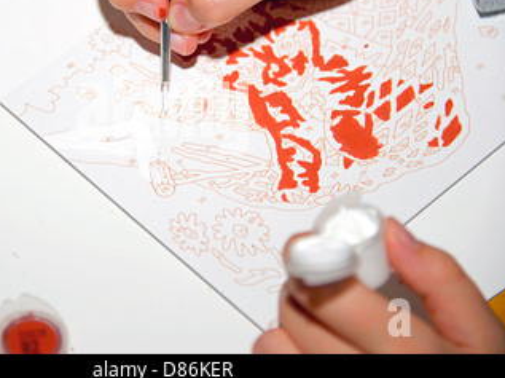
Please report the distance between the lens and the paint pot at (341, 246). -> About 33.4 cm from the camera.
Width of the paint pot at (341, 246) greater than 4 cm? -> no
